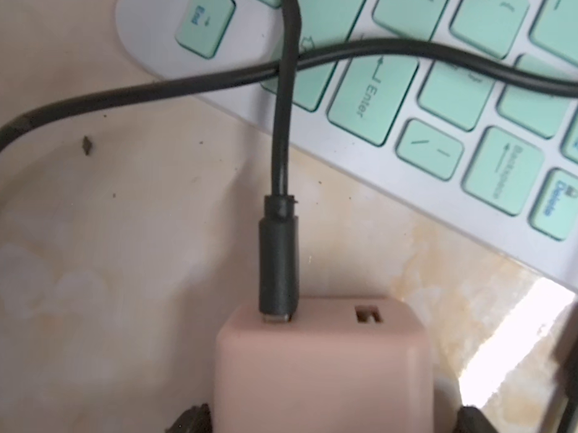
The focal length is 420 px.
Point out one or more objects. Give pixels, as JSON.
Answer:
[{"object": "pink charger cube", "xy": [321, 423]}]

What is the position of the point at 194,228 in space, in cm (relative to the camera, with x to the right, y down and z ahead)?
(-2.2, 0.3, 10.2)

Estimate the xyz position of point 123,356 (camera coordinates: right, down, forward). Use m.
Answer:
(-0.039, 0.031, 0.105)

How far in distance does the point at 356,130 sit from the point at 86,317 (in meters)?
0.077

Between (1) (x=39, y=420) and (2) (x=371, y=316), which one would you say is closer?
(2) (x=371, y=316)

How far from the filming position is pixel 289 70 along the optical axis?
0.089 m

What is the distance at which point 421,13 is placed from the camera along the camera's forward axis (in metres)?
0.091

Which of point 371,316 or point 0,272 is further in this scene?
point 0,272

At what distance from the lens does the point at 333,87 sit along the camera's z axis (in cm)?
9.4

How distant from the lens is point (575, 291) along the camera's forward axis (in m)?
0.093

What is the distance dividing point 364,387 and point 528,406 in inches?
2.03

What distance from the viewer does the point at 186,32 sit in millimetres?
97

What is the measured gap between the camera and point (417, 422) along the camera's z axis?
0.073m

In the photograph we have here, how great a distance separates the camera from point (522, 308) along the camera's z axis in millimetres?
95

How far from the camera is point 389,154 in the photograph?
0.309 ft

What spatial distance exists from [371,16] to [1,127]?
91mm
